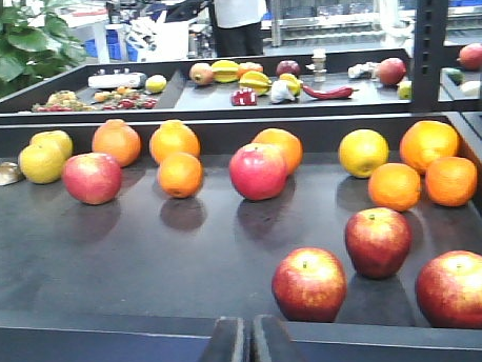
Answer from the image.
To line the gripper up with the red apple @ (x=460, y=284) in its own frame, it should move 0.200m to the right and 0.147m down.
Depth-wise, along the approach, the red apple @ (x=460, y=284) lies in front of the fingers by 0.318m.
